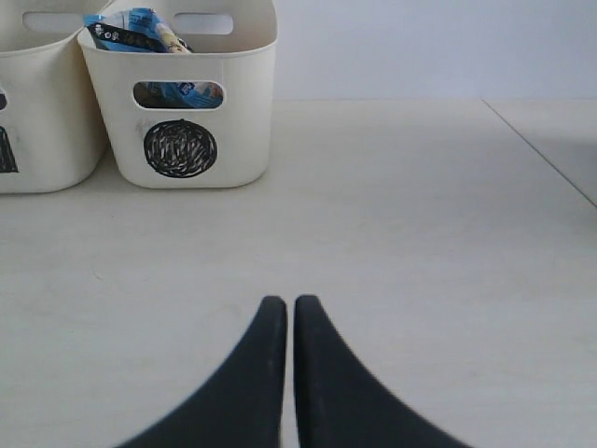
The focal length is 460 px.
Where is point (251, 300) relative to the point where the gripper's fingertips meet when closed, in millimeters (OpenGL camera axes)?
(-34, -41, -231)

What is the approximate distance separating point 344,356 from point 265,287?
0.920 feet

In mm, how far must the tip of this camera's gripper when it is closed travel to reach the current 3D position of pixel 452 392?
216

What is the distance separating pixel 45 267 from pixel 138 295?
8.8 cm

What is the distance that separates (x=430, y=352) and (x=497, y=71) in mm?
498

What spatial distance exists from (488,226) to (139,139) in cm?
33.7

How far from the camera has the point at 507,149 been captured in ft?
1.842

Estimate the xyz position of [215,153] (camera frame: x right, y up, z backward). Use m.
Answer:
(-0.079, 0.049, -0.444)

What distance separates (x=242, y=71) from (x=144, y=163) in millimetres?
137

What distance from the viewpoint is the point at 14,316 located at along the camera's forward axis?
333mm

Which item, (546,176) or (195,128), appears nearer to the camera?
(195,128)

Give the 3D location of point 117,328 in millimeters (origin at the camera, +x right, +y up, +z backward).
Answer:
(-127, -87, -327)

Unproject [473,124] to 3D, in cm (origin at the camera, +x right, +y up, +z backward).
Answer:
(23.5, 10.6, -61.8)

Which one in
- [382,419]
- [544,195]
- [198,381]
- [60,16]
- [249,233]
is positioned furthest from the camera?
[60,16]

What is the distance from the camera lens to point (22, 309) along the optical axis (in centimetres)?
33.9

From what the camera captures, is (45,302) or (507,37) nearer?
(45,302)

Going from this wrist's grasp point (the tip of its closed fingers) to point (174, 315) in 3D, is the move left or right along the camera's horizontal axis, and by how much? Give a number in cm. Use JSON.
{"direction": "left", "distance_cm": 8.9}

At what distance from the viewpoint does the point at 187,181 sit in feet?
1.516

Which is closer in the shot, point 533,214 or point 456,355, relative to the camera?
point 456,355

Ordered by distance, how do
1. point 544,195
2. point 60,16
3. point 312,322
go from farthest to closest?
point 60,16, point 544,195, point 312,322

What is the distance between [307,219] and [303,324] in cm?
33.7

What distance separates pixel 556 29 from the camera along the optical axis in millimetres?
636

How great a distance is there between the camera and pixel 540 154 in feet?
1.820

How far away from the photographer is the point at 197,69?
1.270 ft

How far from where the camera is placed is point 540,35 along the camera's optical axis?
64.0 centimetres

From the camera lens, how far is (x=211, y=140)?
1.423ft

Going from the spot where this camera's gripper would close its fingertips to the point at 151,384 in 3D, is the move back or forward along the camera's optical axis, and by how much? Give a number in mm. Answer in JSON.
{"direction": "forward", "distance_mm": 172}
